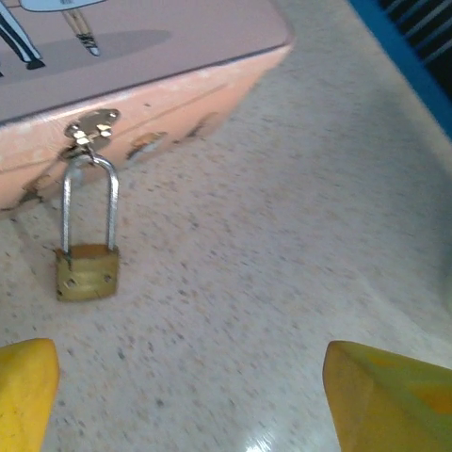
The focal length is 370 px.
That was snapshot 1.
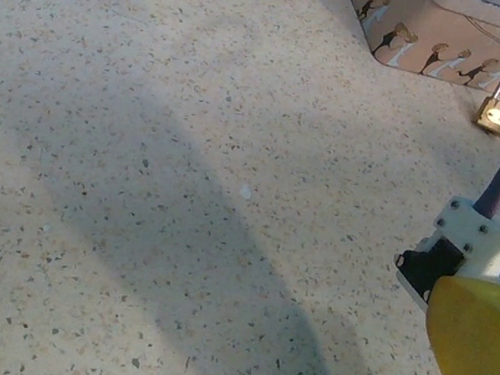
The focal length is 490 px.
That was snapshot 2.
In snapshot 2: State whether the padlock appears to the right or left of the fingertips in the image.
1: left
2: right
2
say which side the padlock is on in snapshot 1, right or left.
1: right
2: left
2
